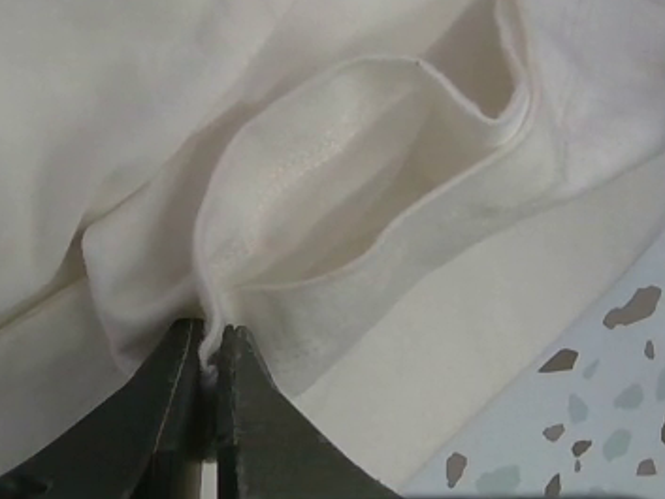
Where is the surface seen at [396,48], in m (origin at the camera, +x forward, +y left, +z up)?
(0.173, -0.015, 0.047)

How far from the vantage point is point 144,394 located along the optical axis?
101mm

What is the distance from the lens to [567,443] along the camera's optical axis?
10.16 inches

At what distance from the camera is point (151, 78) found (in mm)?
142

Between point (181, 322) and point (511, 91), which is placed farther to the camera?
point (511, 91)

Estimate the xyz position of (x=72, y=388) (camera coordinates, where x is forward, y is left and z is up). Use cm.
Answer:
(15.1, 5.5, -2.9)

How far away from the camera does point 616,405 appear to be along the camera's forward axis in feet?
0.888

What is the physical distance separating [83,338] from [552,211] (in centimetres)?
14.5

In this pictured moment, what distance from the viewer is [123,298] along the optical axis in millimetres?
136

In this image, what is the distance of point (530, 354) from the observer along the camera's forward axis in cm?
23.7

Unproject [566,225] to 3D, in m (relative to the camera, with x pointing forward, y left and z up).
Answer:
(0.234, -0.071, 0.008)

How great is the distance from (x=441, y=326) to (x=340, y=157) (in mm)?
74

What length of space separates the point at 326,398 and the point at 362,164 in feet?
0.211

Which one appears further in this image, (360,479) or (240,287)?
(240,287)

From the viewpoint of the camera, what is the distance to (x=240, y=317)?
14.3 centimetres

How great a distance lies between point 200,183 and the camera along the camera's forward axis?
0.144 meters

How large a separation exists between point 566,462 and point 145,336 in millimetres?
174

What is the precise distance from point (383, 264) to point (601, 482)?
0.170m

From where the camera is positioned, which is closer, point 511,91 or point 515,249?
point 511,91

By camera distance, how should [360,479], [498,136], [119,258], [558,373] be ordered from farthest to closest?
1. [558,373]
2. [498,136]
3. [119,258]
4. [360,479]

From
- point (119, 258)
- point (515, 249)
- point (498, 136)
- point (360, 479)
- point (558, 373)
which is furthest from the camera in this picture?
point (558, 373)

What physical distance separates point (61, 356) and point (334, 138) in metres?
0.073

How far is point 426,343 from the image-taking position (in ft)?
0.681
